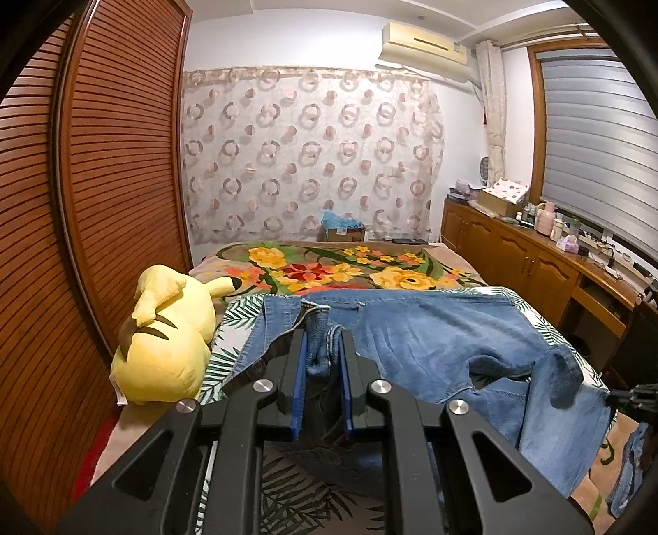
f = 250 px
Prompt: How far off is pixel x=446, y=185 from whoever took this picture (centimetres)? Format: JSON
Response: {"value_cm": 214.2}

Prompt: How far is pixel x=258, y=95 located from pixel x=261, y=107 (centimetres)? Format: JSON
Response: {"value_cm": 11.6}

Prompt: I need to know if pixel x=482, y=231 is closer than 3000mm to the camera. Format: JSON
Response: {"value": true}

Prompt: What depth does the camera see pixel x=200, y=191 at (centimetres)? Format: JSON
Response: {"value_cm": 186.9}

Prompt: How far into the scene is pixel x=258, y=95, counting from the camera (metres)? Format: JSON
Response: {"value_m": 1.599}

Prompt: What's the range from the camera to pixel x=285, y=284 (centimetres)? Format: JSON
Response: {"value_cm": 104.6}

